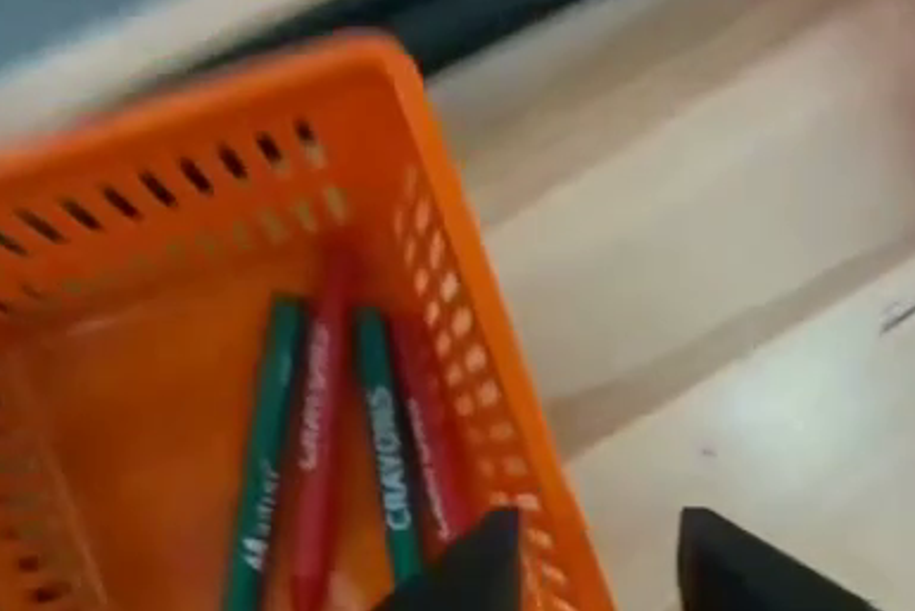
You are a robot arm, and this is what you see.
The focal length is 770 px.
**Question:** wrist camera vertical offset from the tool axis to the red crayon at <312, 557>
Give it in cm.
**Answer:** Down: 3.1 cm

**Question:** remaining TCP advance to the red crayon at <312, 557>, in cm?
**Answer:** Around 5.0 cm

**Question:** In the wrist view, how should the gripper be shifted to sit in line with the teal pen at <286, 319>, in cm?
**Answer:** Left: 6.8 cm / up: 1.6 cm

